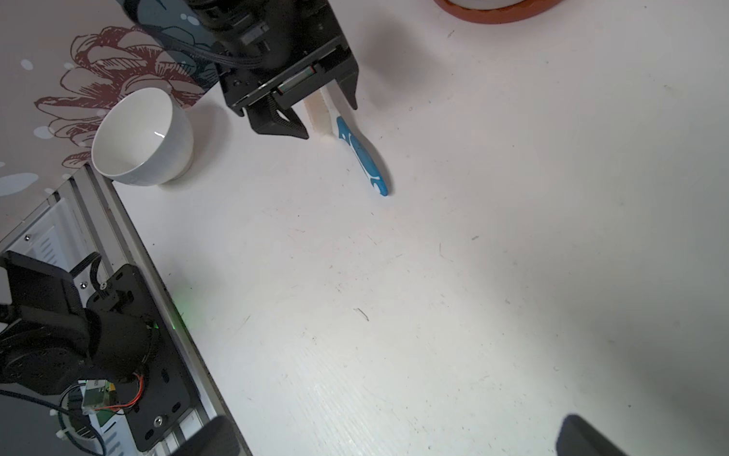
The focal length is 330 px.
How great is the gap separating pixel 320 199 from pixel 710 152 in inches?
14.96

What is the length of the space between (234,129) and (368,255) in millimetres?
269

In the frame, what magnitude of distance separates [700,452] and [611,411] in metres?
0.058

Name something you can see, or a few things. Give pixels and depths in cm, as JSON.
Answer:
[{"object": "blue handle", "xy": [365, 158], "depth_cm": 36.1}, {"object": "small white bowl", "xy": [140, 138], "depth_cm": 46.6}]

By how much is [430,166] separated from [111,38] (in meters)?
0.457

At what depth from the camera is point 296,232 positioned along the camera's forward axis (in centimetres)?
37.9

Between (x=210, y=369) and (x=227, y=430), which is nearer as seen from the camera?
(x=227, y=430)

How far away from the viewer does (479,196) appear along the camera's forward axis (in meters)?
0.323

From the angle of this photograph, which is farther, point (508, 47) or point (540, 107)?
point (508, 47)

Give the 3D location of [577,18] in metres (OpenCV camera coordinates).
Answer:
(0.243, -0.222, 0.360)

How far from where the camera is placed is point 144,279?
0.427m

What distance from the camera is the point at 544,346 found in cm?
25.7

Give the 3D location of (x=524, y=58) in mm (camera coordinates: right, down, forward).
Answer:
(183, -179, 364)

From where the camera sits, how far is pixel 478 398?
26.1cm

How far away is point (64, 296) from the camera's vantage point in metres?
0.307

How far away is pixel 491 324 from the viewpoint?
0.910 feet

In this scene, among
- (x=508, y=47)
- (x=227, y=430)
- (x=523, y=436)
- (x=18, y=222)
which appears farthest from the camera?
(x=18, y=222)

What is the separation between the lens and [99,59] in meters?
0.484
